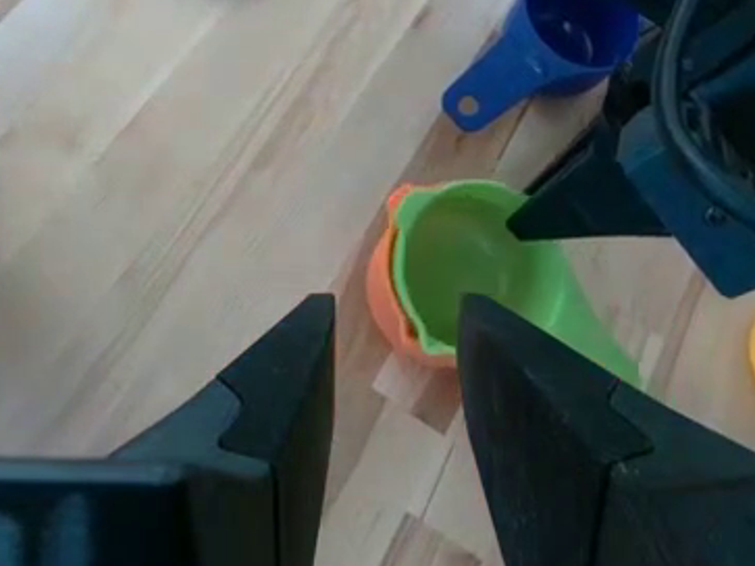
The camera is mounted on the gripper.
The correct sideways move for the gripper to avoid the green cup near (x=460, y=256) is to the left.
Which way the dark blue cup near (x=527, y=65) moves to reach the orange cup near (x=383, y=300), left or right in the image: left.
Considering only the image's vertical axis, the way the dark blue cup near (x=527, y=65) lies from the orange cup near (x=383, y=300) is up.
In this shot, the vertical image direction of the green cup near (x=460, y=256) with respect to the dark blue cup near (x=527, y=65) is down.
